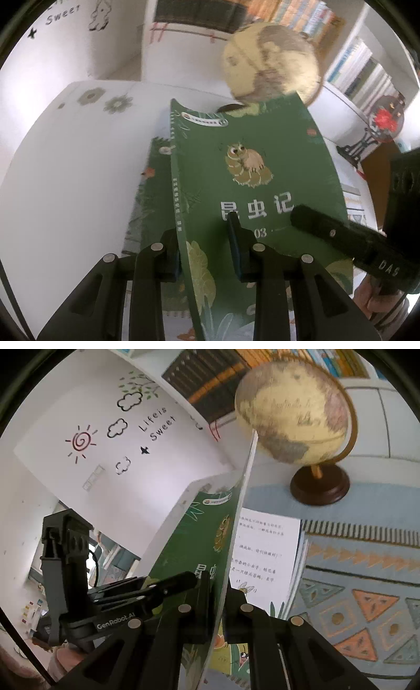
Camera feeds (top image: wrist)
Going by depth from the camera, is the point at x=161, y=104 the nearer one relative to the green book seen at x=252, y=168?
Options: Yes | No
=> No
I need to know: is the point at x=339, y=133 nearer the camera than the point at x=241, y=184 is?
Options: No | Yes
=> No
Please tell me whether the point at x=252, y=215 or the point at x=176, y=251 is farther from the camera.
Options: the point at x=176, y=251 | the point at x=252, y=215
=> the point at x=252, y=215
How far from the camera would you say the point at x=227, y=184 is?
Options: 5.3 inches | 8.0 inches
=> 5.3 inches
What's the distance to the point at x=122, y=58 from the camera position?
Options: 37.0 inches | 62.2 inches
=> 62.2 inches
From the green book seen at x=252, y=168, how far is the point at x=122, y=58?
Options: 192.0 inches | 50.8 inches | 26.2 inches | 98.8 inches
=> 98.8 inches
